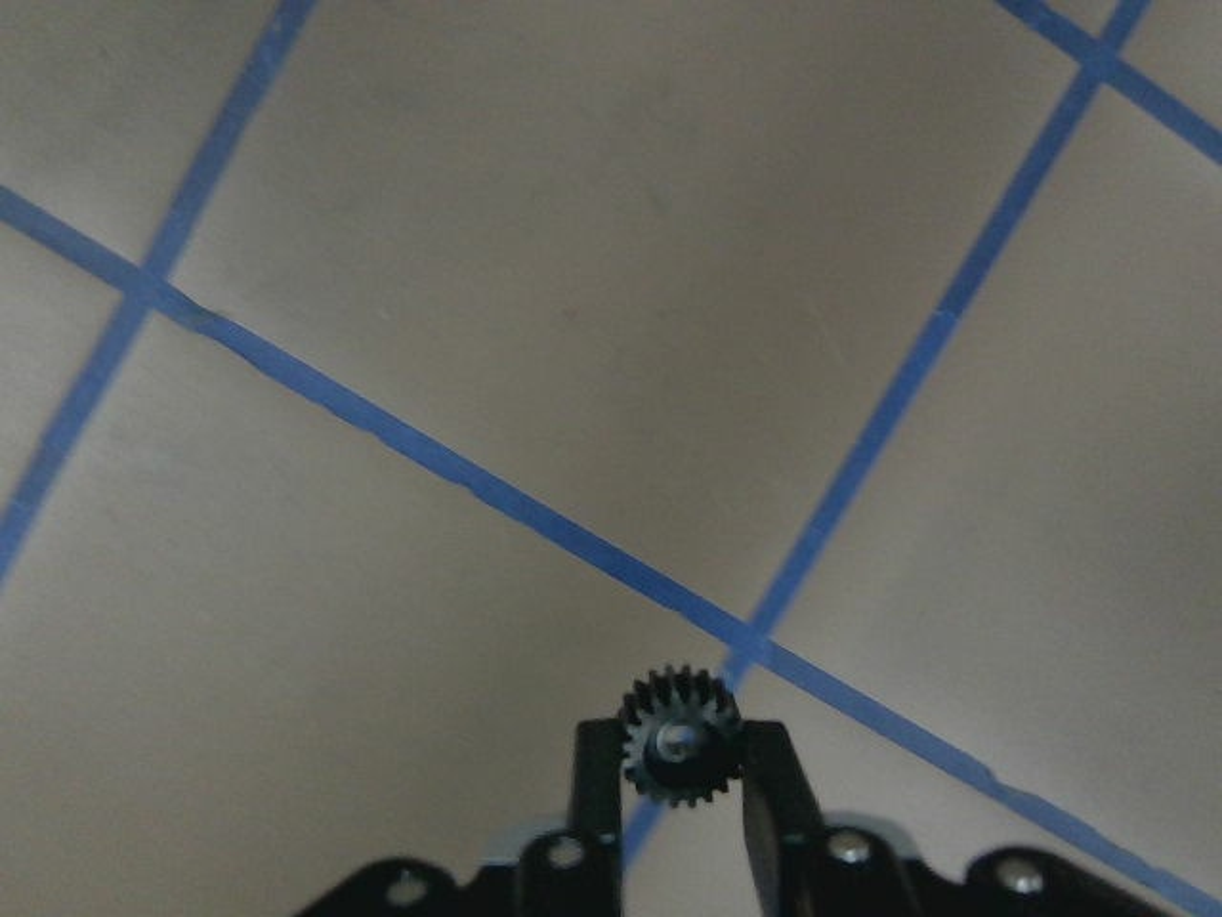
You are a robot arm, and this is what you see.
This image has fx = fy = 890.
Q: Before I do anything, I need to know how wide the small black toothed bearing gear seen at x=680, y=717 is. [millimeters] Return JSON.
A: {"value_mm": 19}
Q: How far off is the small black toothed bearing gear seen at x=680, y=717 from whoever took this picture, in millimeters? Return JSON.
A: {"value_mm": 150}
